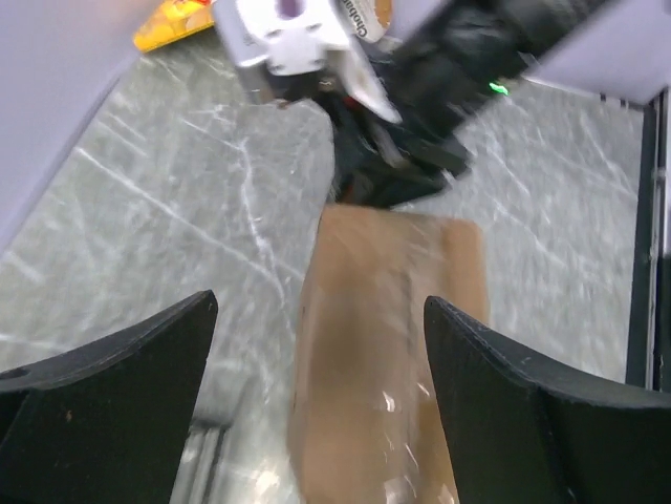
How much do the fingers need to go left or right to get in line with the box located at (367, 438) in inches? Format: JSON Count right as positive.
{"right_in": 0.9}
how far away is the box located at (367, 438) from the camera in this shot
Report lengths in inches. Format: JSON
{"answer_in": 8.3}
